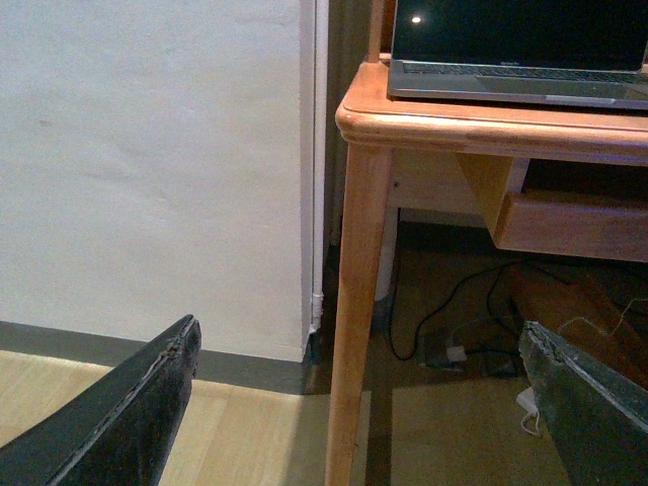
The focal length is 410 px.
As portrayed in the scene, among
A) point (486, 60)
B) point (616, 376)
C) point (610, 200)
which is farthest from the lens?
point (486, 60)

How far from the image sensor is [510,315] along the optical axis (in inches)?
51.56

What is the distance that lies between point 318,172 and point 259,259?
20.2 centimetres

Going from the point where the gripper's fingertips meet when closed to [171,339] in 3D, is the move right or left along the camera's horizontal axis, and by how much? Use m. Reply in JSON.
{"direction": "left", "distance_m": 0.041}

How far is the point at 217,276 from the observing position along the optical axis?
0.824m

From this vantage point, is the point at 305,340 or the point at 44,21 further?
the point at 305,340

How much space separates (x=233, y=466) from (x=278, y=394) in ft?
0.665

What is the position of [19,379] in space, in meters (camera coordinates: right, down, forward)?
(-0.775, 0.333, 1.021)

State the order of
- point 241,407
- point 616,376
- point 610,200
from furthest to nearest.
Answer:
1. point 241,407
2. point 610,200
3. point 616,376

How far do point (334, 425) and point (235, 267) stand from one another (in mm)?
374

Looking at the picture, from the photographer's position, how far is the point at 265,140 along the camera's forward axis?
65.5 cm

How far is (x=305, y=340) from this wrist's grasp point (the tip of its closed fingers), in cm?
85.5

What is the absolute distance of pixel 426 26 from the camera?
499 mm

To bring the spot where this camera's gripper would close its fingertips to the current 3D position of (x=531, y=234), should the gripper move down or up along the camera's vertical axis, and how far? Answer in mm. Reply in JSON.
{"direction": "up", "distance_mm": 33}

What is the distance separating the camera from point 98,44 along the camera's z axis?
60.5 cm

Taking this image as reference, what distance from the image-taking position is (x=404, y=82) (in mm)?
368

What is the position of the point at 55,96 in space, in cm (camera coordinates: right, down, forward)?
(-44.1, -25.0, 65.7)

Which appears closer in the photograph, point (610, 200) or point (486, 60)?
point (610, 200)

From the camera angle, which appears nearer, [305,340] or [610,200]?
[610,200]

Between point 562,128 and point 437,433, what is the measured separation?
822mm

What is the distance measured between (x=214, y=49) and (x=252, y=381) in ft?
2.447

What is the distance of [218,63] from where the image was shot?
59.8 centimetres

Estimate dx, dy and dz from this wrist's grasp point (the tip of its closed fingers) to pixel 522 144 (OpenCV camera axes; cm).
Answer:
(14.2, -10.0, 20.1)

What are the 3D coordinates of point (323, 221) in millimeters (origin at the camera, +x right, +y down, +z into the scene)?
(0, -58, 860)

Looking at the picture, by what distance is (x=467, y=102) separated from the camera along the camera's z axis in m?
0.338

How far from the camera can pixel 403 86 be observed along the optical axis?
0.352 metres

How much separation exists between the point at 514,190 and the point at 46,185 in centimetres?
80.2
